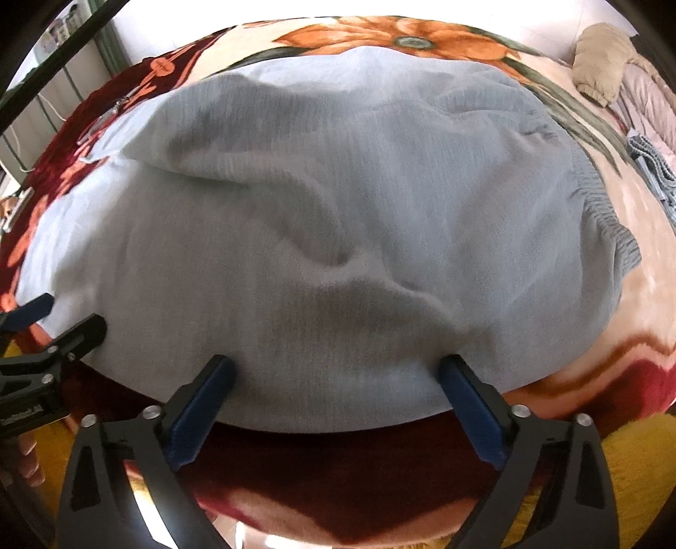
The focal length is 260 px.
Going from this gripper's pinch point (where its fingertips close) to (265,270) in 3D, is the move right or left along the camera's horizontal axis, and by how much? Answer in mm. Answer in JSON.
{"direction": "left", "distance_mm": 33}

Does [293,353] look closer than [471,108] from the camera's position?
Yes

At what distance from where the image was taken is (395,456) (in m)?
0.098

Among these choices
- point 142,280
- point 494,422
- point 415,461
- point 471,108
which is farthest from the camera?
point 471,108

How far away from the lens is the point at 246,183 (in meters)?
0.128

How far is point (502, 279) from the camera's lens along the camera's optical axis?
10.3 centimetres

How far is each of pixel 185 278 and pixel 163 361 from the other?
43mm

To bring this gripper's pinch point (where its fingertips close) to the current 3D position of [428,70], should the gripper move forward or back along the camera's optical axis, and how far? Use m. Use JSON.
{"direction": "forward", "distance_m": 0.046}

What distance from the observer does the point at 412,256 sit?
0.111 meters

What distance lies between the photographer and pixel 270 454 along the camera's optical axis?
0.101 m

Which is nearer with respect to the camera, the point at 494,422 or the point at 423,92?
the point at 494,422

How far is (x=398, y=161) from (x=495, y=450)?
0.134 m

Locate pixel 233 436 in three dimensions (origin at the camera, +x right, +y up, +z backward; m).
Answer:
(-0.051, -0.074, -0.104)

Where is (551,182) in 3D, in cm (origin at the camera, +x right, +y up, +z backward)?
(12.9, 6.2, -10.9)

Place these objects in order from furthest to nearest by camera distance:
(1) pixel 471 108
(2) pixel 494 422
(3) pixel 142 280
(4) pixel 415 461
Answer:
(1) pixel 471 108
(3) pixel 142 280
(4) pixel 415 461
(2) pixel 494 422

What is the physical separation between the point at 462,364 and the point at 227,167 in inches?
5.97

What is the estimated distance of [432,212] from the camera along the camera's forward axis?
0.117 m

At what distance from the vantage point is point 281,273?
0.111m

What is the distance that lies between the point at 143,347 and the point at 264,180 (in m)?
0.110

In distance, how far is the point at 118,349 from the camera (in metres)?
0.105

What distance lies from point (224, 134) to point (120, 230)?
0.331 feet

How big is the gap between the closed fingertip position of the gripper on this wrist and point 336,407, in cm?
3.3

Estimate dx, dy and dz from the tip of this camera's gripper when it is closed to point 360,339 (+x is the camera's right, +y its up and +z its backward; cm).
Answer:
(0.8, 1.4, 2.6)

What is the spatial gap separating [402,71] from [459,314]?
227 millimetres

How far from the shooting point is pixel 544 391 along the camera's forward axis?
96mm

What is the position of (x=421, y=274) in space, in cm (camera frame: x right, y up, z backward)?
(3.6, 0.4, -10.9)

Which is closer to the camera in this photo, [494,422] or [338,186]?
[494,422]
